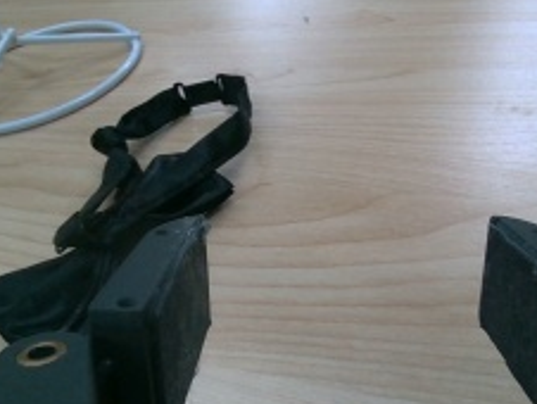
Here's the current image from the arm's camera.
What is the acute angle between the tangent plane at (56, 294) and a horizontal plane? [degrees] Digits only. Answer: 16
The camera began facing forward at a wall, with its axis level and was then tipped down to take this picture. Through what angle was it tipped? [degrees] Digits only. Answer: 41
